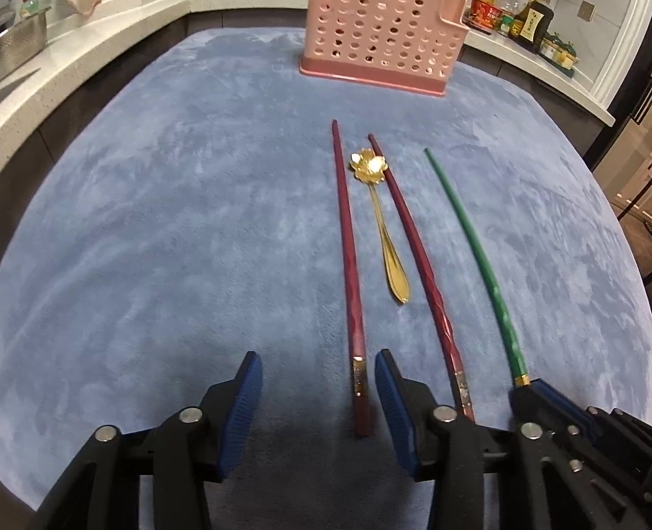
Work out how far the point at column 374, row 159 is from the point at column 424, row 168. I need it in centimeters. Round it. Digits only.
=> 5
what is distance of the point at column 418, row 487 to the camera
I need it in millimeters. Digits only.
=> 115
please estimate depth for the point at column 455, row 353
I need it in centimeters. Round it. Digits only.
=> 15
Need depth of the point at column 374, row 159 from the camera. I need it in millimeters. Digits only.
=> 210
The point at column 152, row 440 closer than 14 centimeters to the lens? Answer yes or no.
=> yes
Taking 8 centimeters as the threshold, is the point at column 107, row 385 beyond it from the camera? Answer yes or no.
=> yes
